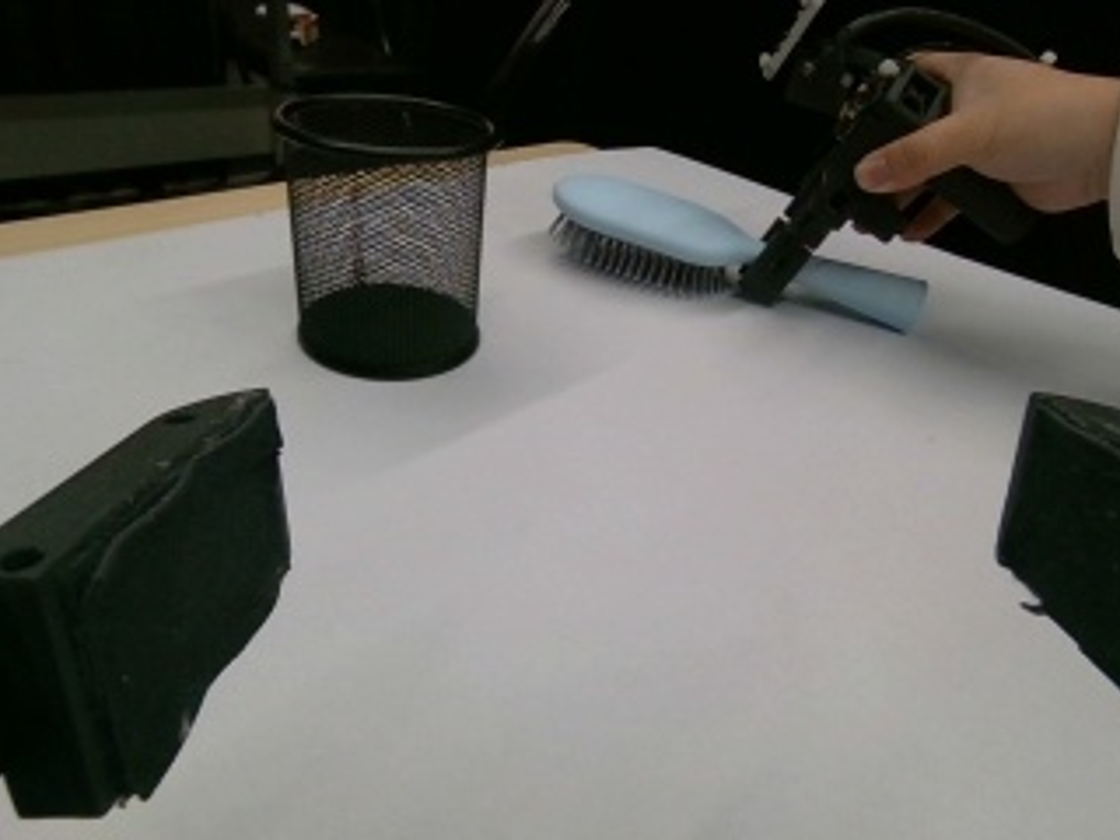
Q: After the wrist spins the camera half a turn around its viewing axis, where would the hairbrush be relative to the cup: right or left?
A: left
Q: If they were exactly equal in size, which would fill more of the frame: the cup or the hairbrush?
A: the cup
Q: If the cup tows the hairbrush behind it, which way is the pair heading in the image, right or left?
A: left
